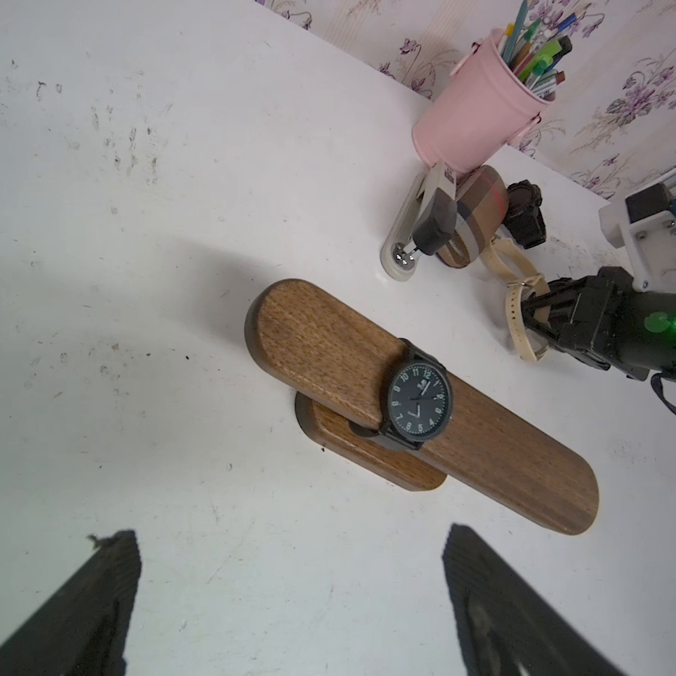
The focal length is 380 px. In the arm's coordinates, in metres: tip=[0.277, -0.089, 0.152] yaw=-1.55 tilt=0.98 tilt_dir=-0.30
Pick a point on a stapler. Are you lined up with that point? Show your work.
Stapler: pixel (404, 246)
Spot straight below the gripper: (187, 535)
Offset right in the image ≈ 0.171 m
Offset up in the image ≈ 0.224 m
Image right, in the arm's axes = (cos(yaw), sin(yaw)) = (cos(-1.55), sin(-1.55)) = (0.021, -1.000)
Image up, in the arm's axes = (-sin(yaw), cos(yaw)) = (1.000, 0.021)
Move = offset right × image right + offset up × image up = 0.171 × (0.021, -1.000) + 0.224 × (1.000, 0.021) = (0.228, -0.166) m
New position = tip + move = (0.277, -0.089) + (0.228, -0.166) = (0.505, -0.255) m
Distance to move = √(0.228² + (-0.166)²) = 0.282 m
Lined up (within 0.02 m)? 0.282 ≥ 0.02, so no
